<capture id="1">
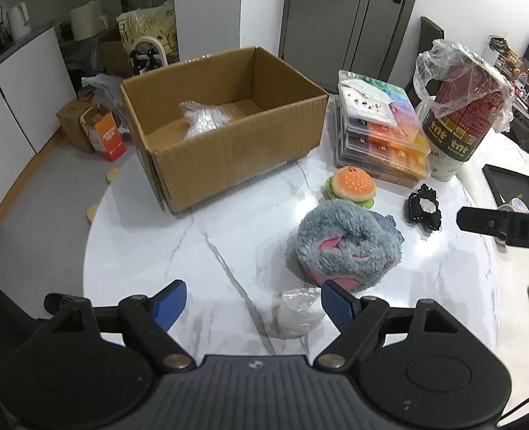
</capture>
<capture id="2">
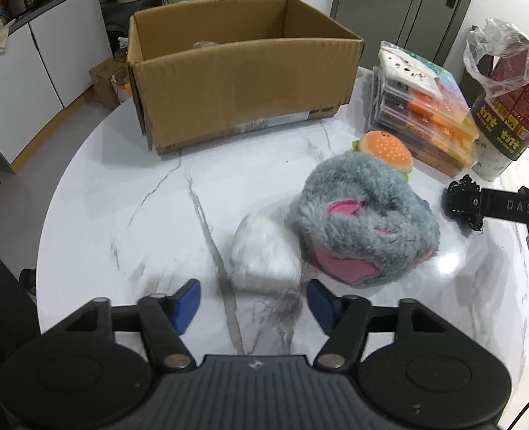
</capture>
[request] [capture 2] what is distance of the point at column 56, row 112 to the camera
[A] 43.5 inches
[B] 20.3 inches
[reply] A
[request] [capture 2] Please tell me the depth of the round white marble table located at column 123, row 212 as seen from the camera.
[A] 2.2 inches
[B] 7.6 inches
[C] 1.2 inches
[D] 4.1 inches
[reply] B
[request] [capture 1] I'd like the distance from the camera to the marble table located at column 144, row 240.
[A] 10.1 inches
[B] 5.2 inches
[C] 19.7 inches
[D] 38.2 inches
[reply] A
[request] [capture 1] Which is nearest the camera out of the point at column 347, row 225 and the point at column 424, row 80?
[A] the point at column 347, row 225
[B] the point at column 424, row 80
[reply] A
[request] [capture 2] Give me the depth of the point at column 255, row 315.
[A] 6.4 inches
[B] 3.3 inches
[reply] A
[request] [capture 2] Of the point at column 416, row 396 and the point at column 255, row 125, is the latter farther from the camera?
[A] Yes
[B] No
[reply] A
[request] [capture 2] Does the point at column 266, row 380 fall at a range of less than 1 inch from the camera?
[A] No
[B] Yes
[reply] A
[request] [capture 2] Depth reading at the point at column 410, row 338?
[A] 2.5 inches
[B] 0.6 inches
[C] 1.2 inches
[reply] A
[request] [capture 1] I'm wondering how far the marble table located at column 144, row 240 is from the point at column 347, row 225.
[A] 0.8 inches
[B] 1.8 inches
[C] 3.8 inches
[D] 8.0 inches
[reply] D
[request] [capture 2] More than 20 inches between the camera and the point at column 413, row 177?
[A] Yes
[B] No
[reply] B
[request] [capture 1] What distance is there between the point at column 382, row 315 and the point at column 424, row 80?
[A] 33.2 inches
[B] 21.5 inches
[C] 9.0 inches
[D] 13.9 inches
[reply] D
